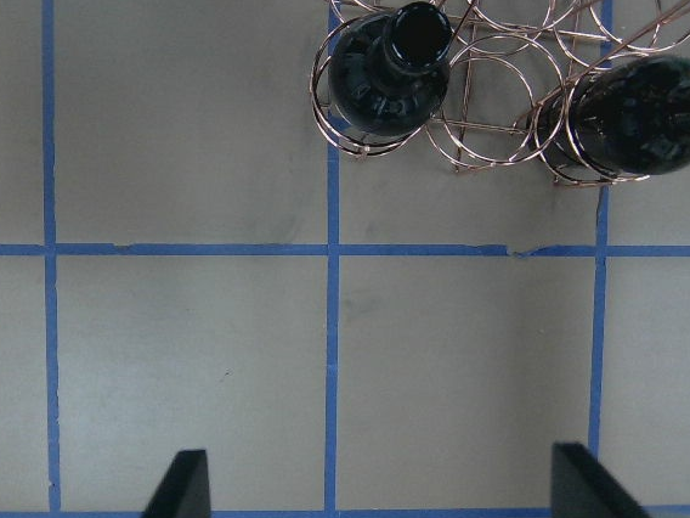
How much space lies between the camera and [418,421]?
1.656 ft

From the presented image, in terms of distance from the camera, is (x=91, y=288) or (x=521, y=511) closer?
(x=91, y=288)

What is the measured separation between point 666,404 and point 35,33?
25.19 inches

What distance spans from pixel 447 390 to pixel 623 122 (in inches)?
10.74

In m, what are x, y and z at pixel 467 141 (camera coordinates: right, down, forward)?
(0.106, -0.102, 0.486)

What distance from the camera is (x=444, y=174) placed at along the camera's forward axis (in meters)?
0.487

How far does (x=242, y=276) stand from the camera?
488mm

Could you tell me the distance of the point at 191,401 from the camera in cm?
49.5

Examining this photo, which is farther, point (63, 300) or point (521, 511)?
point (521, 511)

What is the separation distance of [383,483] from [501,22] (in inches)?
16.43

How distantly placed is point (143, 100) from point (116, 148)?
0.157ft

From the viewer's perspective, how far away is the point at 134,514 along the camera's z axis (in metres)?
0.501

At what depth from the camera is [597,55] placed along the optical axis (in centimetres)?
48.6

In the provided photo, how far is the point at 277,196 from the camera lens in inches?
19.02

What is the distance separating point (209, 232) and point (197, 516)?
368 millimetres

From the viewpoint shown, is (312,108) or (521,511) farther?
(521,511)

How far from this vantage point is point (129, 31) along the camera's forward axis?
18.37 inches

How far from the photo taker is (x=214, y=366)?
0.493 m

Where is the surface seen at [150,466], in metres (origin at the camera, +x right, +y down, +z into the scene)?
(-0.173, 0.183, 0.498)

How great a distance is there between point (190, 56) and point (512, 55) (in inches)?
10.85

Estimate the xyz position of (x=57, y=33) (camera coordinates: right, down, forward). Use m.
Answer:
(-0.242, -0.190, 0.464)
